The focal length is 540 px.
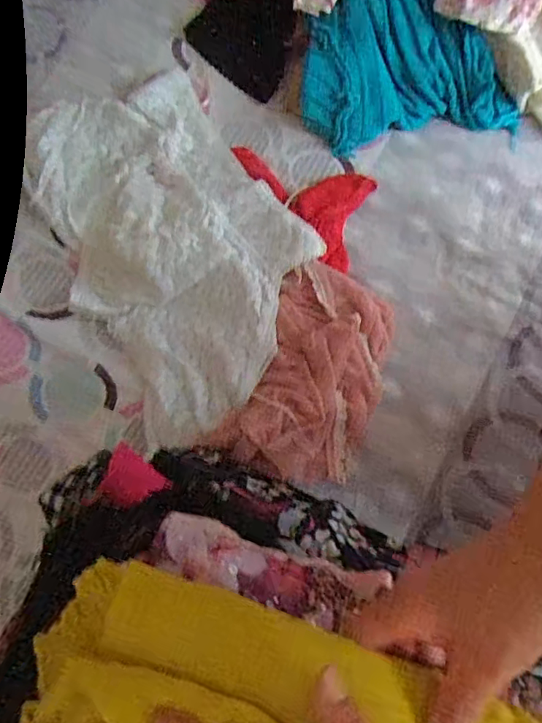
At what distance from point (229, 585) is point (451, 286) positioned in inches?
17.60

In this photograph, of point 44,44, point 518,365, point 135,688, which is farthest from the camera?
point 44,44

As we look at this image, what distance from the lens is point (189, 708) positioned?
259 mm

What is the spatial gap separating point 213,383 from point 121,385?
10.9cm

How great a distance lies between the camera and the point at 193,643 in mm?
280

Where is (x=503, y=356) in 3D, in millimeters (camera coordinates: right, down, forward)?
(260, -6, 600)

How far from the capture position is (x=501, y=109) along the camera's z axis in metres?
0.662

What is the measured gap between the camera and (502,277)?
621 mm

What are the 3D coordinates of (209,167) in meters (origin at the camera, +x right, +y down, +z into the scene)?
(-0.079, -0.248, 0.686)

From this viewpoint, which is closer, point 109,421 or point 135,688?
point 135,688

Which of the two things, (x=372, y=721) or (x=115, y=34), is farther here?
(x=115, y=34)

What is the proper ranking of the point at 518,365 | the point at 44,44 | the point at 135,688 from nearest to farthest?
the point at 135,688
the point at 518,365
the point at 44,44

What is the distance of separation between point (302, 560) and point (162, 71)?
2.128ft

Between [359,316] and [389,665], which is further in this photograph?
[359,316]

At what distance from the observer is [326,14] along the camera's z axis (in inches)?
26.14

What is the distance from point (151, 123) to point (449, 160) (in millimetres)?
383

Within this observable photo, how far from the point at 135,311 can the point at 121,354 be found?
5.2cm

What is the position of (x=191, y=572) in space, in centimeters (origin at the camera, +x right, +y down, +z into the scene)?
(-4.7, 12.6, 32.0)

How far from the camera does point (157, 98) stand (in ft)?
2.287

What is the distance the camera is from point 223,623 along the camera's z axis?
287 millimetres

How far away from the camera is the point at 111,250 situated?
62.8 cm

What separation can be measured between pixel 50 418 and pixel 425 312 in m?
0.448

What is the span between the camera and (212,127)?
0.702 m
